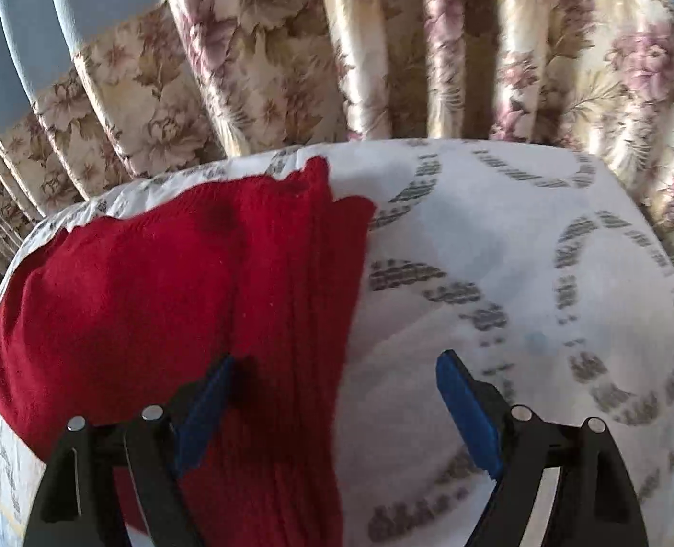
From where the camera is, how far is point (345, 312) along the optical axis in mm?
148

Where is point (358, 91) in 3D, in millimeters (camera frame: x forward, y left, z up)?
(320, -27, 229)

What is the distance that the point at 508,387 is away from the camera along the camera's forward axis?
0.124 metres

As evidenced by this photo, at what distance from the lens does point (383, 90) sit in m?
0.322

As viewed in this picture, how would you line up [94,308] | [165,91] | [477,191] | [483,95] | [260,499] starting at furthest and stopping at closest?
[165,91]
[483,95]
[477,191]
[94,308]
[260,499]

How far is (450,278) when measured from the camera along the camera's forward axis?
0.553 feet

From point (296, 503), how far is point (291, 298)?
0.304 ft

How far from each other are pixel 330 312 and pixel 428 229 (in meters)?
0.097

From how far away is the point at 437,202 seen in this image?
208 millimetres

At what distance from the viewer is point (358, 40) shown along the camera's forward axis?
10.33 inches

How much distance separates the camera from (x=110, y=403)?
0.364 feet

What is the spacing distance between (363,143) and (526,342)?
0.233 m

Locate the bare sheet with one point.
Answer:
[527,269]

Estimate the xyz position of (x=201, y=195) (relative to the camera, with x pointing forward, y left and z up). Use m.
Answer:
(0.206, 0.105, 0.061)

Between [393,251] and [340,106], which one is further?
[340,106]

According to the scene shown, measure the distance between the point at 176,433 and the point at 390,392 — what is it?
10.2 cm

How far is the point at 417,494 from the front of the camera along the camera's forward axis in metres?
0.103

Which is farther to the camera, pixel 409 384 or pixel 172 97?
pixel 172 97
